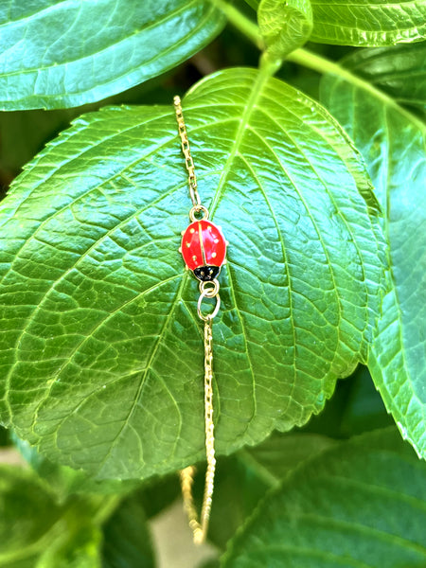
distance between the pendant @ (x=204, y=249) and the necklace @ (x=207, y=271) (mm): 6
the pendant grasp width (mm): 8
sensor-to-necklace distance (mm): 153
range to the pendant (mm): 148
